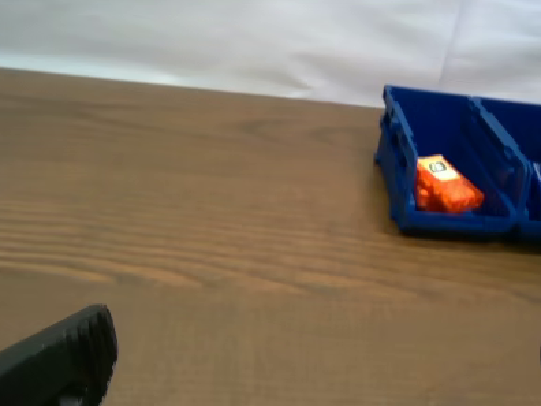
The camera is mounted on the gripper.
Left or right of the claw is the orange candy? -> Right.
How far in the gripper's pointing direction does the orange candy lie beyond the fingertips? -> Approximately 27 centimeters.
